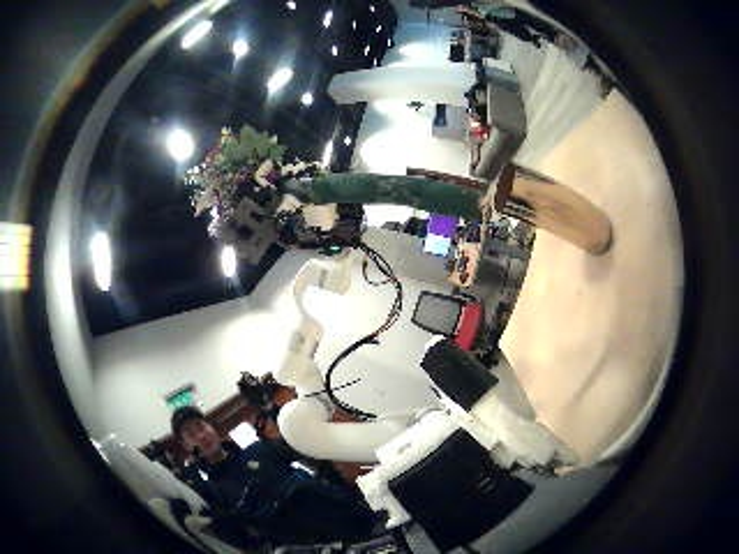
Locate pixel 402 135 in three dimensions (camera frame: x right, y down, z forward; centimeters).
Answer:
(95.6, -344.8, 360.5)

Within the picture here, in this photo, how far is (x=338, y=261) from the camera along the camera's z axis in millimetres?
455

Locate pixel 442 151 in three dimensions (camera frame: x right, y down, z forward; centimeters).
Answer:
(182.5, -286.5, 338.1)

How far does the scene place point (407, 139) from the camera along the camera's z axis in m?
3.589

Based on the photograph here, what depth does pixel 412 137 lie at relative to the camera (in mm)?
3544

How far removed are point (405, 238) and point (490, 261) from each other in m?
1.212

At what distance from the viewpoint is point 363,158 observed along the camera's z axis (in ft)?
13.169

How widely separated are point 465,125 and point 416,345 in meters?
4.316

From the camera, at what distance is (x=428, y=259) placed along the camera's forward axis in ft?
7.663

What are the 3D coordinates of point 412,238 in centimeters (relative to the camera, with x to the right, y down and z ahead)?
(66.4, -47.3, 237.8)

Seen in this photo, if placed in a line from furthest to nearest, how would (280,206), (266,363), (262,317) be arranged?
(262,317) > (266,363) > (280,206)

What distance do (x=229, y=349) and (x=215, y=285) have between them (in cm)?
133.2

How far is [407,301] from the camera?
7.902ft

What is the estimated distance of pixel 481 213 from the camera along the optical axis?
0.151 m

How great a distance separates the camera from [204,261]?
1961 mm

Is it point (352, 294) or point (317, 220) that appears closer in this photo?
point (317, 220)

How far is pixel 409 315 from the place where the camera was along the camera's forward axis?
2275 millimetres

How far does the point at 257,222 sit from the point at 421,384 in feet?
7.000

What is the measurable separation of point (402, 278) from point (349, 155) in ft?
12.074

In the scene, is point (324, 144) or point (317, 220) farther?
point (324, 144)

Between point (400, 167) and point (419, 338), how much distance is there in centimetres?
375.8

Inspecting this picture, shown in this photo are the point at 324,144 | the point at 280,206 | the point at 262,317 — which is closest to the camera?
the point at 280,206
